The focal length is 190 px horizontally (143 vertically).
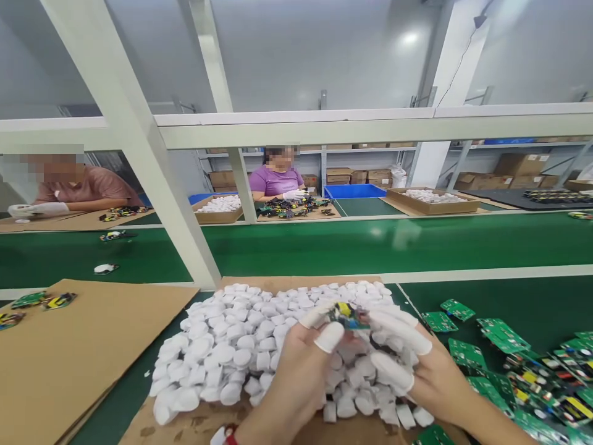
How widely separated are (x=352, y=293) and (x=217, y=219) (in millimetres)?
709

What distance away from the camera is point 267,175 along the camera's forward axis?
1302mm

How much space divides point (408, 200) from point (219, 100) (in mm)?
941

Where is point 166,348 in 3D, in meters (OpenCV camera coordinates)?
(-0.185, 0.238, 0.291)

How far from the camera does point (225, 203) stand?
3.556 ft

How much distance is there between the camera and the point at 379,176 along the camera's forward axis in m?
3.374

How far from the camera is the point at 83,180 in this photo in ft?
3.978

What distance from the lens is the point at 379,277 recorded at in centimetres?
45.4

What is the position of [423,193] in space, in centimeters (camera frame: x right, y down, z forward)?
(75.8, -23.0, 111.1)

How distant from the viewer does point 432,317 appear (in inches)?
13.18

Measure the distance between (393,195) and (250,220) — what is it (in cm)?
80.6

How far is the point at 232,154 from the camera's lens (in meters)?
0.689

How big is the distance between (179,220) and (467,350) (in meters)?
0.530

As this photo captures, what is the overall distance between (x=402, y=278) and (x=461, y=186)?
4155 millimetres

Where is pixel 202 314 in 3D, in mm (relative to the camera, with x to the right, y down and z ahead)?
(-144, 189, 312)

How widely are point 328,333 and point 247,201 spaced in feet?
2.250

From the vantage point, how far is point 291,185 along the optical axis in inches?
54.57

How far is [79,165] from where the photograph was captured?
1149 millimetres
